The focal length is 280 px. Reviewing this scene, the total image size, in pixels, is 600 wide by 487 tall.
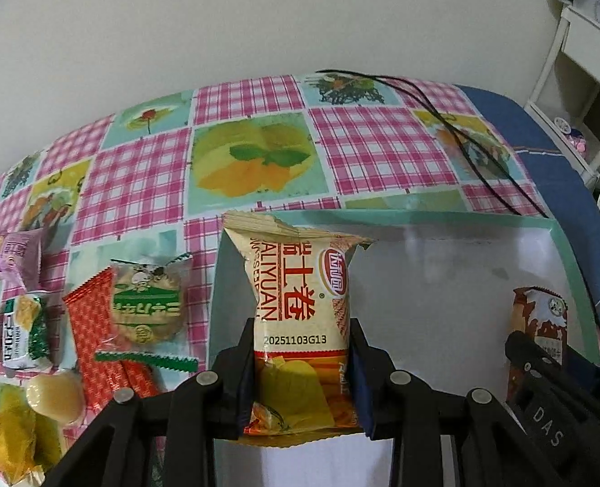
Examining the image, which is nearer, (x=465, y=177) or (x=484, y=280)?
(x=484, y=280)

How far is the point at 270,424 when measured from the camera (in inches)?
3.26

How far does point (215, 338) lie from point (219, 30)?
341mm

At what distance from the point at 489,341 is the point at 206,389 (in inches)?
7.23

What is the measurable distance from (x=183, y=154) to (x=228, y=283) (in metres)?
0.152

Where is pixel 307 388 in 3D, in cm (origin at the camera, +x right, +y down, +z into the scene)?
(0.2, 4.9, 8.5)

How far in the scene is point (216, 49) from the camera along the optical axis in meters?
0.275

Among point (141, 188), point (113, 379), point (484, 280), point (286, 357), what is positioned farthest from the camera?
point (141, 188)

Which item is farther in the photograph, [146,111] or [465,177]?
[146,111]

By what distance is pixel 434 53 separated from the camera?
1.033ft

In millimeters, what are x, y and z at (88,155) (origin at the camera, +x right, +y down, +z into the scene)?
(-251, -108, 248)

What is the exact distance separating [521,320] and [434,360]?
71 mm

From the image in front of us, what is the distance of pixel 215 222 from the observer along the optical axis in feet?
0.661

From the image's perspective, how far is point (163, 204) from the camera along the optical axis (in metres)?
0.210

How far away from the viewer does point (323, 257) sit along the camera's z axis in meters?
0.095

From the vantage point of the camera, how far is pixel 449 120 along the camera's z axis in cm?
28.1

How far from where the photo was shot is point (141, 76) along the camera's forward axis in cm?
27.2

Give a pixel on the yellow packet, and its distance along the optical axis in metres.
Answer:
(301, 302), 0.091 metres
